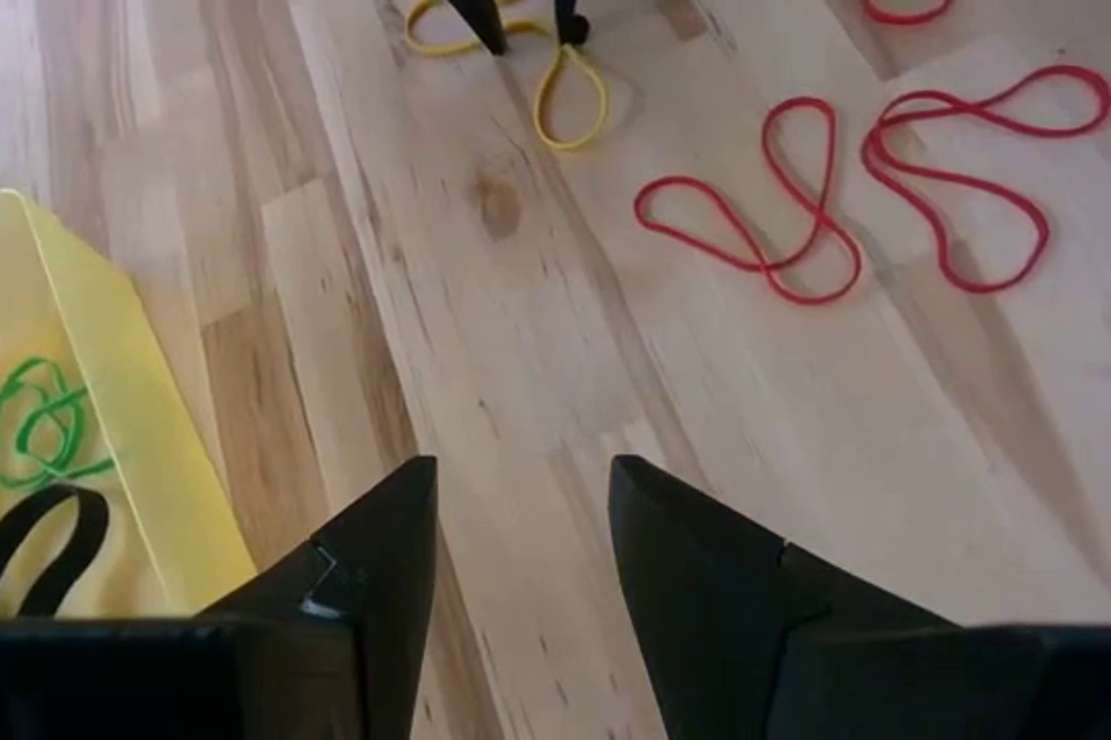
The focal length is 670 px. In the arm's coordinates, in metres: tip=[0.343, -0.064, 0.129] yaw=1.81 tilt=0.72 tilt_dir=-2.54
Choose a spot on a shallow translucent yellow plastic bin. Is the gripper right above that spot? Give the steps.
Shallow translucent yellow plastic bin: at (3, 294)
Where the gripper would land: (625, 548)
Error right in the picture ≈ -0.286 m
Error up in the picture ≈ 0.125 m
Picture right, in the arm's axes = (cos(yaw), sin(yaw)) = (cos(1.81), sin(1.81)) = (-0.237, 0.972)
Picture up, in the arm's axes = (-sin(yaw), cos(yaw)) = (-0.972, -0.237)
Move = error right × picture right + error up × picture up = -0.286 × (-0.237, 0.972) + 0.125 × (-0.972, -0.237) = (-0.054, -0.308) m
Goal = tip + move = (0.343, -0.064) + (-0.054, -0.308) = (0.289, -0.372) m
Length of the move = √((-0.054)² + (-0.308)²) = 0.313 m
Lined up (within 0.02 m)? 0.313 ≥ 0.02, so no
